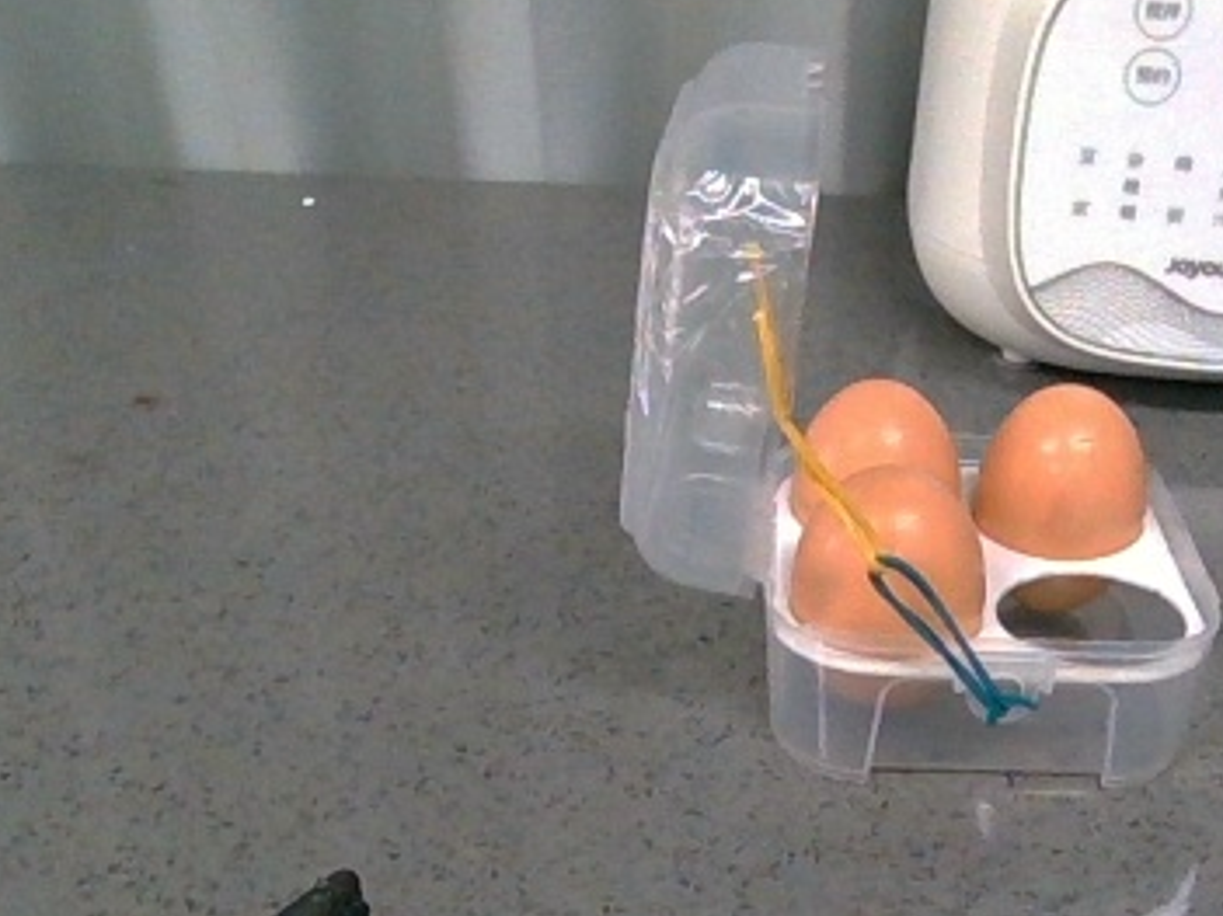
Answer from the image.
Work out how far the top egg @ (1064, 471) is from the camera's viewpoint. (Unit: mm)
Looking through the camera, the top egg @ (1064, 471) is about 329 millimetres away.
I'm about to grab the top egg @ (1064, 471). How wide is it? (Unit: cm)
For the top egg @ (1064, 471), the width is 3.9 centimetres.
